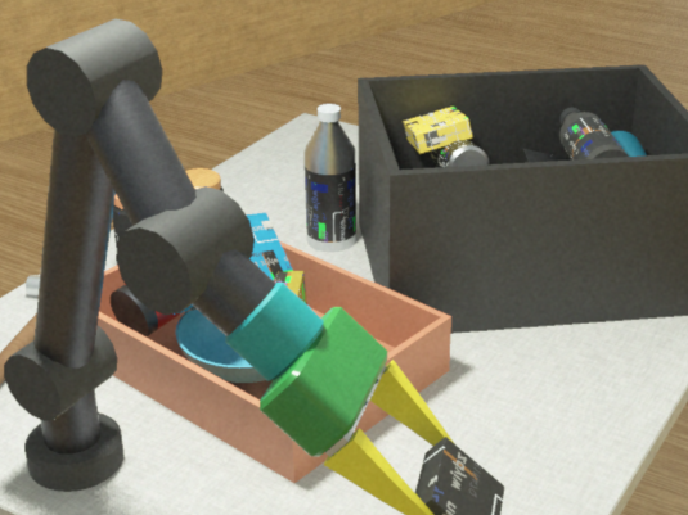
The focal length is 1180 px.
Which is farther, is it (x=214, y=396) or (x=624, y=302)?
(x=624, y=302)

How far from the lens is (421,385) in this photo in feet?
4.366

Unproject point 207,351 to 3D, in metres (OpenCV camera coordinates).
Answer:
(-0.160, 0.110, 1.389)

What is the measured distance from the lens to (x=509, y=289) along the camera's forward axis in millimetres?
1413

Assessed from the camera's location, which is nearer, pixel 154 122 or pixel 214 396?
pixel 154 122

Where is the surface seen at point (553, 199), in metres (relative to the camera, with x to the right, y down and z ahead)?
(0.243, -0.067, 1.358)

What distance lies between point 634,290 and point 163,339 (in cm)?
57.7

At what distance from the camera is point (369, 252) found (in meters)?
1.572

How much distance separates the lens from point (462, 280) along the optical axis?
4.591 ft

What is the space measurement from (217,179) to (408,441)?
0.491m

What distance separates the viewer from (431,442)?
99.8cm

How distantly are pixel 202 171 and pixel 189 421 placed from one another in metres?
0.417

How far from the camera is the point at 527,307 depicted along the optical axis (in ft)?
4.689

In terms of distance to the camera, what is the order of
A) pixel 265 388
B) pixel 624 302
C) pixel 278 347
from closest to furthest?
pixel 278 347 < pixel 265 388 < pixel 624 302

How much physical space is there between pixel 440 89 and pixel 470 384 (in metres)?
0.444

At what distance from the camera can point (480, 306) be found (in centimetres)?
142.0

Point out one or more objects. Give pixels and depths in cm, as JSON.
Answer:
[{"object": "bottle", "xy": [331, 184], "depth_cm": 156.3}, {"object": "box", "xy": [437, 129], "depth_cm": 150.5}]

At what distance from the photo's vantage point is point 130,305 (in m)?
1.341
